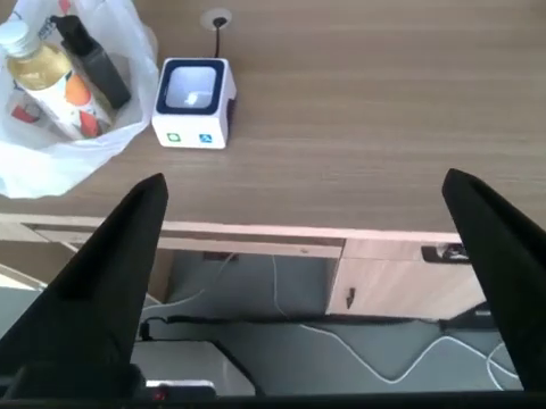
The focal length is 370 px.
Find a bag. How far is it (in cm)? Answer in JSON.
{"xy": [31, 163], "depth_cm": 42.5}
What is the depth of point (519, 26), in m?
0.594
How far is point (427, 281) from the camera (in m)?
0.674
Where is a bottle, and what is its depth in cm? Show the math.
Pixel: (41, 68)
Endpoints: (33, 97), (70, 62)
Size in the image = √((70 - 33)² + (97 - 62)²) = 51 px
Physical size ≈ 6.0 cm
Depth = focal length · physical size / size in the image = 370 · 6.0 / 51 = 43.5 cm
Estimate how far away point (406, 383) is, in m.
1.016
